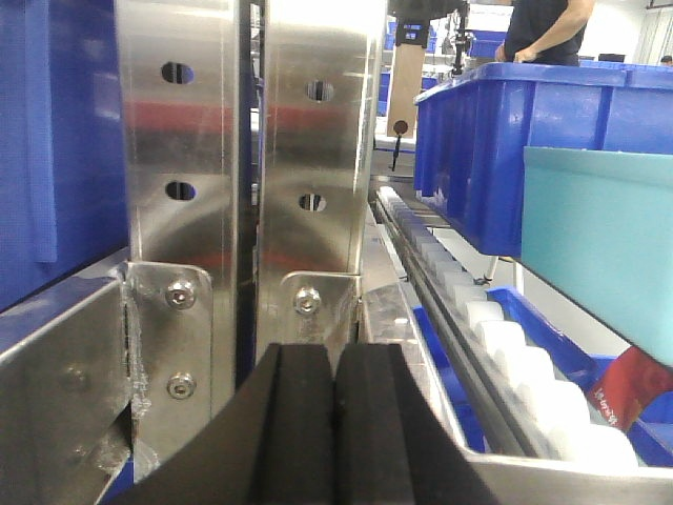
Operator: Report the depth value at point (198, 472).
Robot: Approximately 0.071m.
Operator: Report the depth value at point (236, 395).
Robot: Approximately 0.092m.
Operator: Report the depth value at point (80, 233).
Robot: Approximately 0.289m.
Operator: Report the depth value at point (17, 169).
Robot: Approximately 0.250m.
